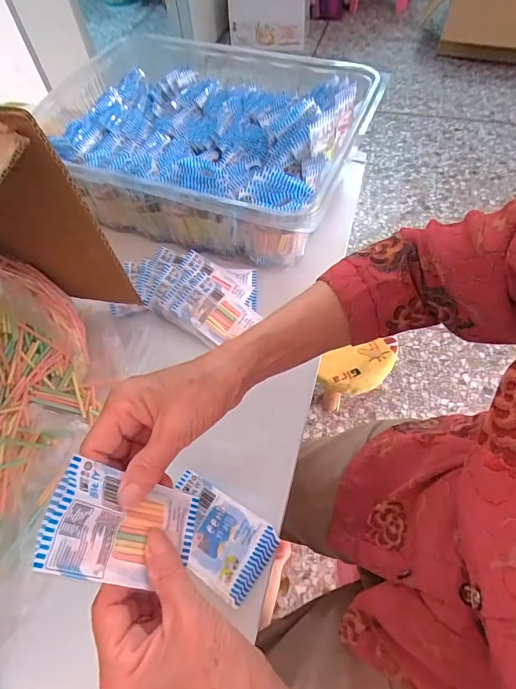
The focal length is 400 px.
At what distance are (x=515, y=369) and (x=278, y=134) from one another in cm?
42.6

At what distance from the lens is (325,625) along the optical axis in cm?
47.9

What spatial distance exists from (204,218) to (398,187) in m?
1.534

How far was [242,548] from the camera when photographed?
36.3 centimetres

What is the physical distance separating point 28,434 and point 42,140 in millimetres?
293

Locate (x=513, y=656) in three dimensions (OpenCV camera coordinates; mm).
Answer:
(149, 182, 228)

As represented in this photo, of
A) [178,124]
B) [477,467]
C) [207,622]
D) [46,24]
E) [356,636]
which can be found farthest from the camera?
[46,24]

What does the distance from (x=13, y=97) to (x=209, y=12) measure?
60.62 inches

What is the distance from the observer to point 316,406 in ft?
3.789

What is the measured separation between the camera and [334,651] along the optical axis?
45.4 centimetres

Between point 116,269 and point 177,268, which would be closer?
point 116,269

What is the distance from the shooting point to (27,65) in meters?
1.147

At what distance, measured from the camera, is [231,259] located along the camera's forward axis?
0.571m

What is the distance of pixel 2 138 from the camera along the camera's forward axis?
30.1 cm

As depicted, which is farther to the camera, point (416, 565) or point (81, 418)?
point (81, 418)

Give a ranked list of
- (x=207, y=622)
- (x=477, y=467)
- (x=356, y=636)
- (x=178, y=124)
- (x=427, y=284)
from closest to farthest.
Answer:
(x=207, y=622), (x=477, y=467), (x=427, y=284), (x=356, y=636), (x=178, y=124)

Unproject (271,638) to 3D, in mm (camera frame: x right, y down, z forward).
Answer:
(17, 372, 494)

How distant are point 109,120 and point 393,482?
0.657 meters

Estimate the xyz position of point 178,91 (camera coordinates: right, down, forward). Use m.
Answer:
(-0.129, -0.409, 0.647)

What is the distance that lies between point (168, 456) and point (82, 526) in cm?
6.1

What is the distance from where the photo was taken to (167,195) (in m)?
0.463

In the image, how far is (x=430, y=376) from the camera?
1.184 meters

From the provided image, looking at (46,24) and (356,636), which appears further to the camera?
(46,24)
